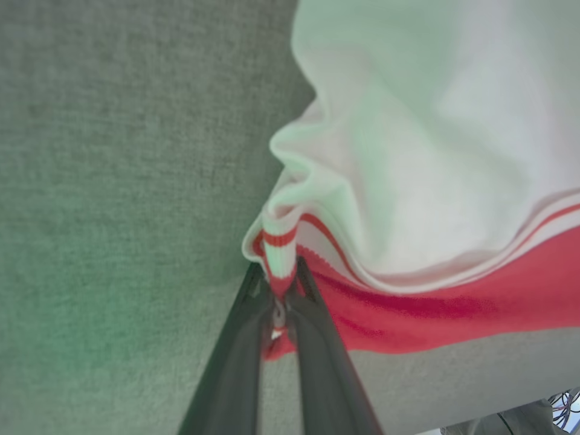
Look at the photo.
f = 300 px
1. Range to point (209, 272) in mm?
Around 93 millimetres
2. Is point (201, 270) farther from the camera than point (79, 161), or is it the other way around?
Point (201, 270)
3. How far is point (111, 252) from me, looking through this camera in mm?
Around 80 millimetres
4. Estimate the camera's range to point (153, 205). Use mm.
Around 77 millimetres
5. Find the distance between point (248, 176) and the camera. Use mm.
Around 82 millimetres
